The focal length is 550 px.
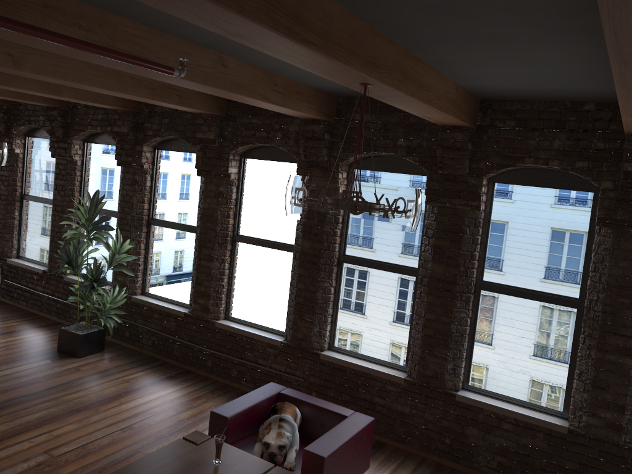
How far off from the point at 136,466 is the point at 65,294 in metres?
5.13

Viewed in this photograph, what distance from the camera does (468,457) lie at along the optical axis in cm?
502

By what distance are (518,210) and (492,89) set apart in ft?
4.02

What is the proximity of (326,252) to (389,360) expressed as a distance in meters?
1.27

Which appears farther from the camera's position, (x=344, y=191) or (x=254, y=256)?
(x=254, y=256)

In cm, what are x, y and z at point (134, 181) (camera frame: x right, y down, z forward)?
(-240, -41, 725)

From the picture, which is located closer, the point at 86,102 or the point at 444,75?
the point at 444,75

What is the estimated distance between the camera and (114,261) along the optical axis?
6.87 metres

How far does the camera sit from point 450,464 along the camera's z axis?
16.7 ft

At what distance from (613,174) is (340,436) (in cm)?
298

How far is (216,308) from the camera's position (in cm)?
661

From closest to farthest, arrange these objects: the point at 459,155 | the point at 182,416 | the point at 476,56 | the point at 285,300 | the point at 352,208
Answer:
the point at 352,208
the point at 476,56
the point at 459,155
the point at 182,416
the point at 285,300

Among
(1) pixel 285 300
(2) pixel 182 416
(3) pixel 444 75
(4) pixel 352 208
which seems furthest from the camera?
(1) pixel 285 300

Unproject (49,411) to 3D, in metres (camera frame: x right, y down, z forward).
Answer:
(-2.60, 1.95, 5.32)

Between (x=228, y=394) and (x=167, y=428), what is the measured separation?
1.01 metres

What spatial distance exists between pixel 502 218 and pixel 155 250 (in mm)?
4507

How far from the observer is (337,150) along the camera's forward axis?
5.64 m

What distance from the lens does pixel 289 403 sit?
4.66 m

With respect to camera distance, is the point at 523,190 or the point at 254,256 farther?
the point at 254,256

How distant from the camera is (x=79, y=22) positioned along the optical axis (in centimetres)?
306

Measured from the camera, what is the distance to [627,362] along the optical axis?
14.3 feet

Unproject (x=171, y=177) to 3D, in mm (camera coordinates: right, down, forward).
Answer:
(-1902, -451, 7184)

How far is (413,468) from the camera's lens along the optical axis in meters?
4.99
